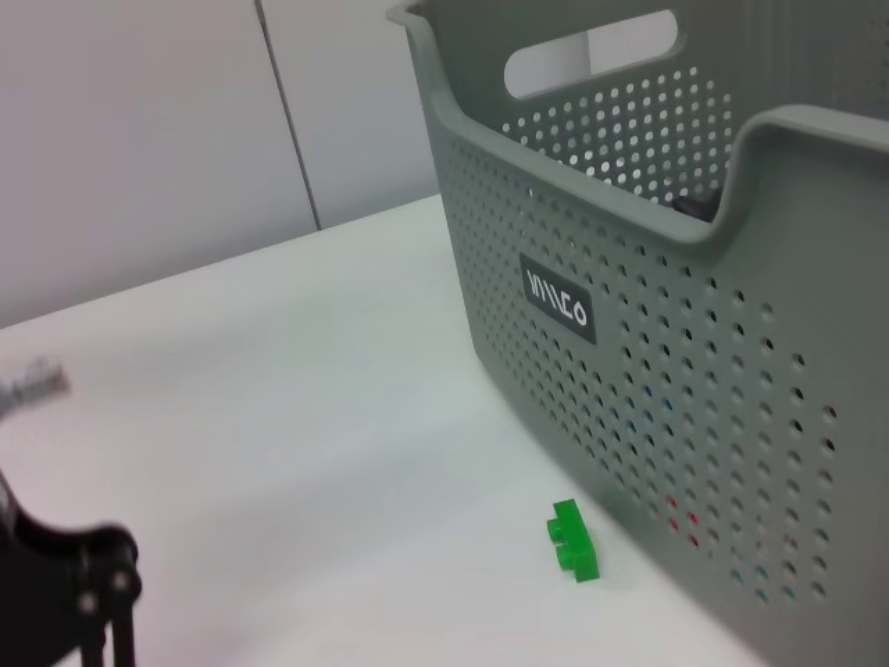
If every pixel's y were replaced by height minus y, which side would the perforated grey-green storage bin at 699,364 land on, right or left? right
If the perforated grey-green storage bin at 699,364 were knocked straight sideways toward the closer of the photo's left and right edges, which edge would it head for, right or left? right
